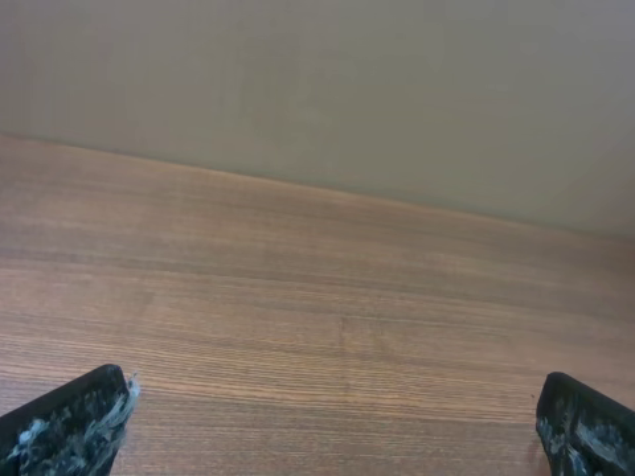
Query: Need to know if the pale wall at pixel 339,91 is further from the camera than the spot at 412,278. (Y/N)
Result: Y
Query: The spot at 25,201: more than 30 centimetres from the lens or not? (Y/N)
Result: Y
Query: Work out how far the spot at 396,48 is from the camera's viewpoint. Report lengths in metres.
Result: 0.546 metres
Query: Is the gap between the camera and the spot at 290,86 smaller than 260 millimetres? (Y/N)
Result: N
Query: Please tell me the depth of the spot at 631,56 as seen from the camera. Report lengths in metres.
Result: 0.557 metres
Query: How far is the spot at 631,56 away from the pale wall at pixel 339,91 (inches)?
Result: 15.8 inches
